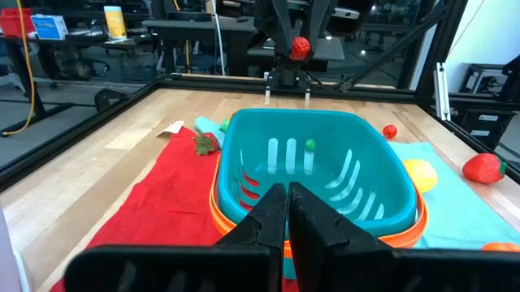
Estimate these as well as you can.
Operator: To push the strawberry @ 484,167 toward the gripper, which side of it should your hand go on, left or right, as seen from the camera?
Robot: right
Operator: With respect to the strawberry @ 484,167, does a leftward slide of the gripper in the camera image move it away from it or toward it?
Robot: away from it
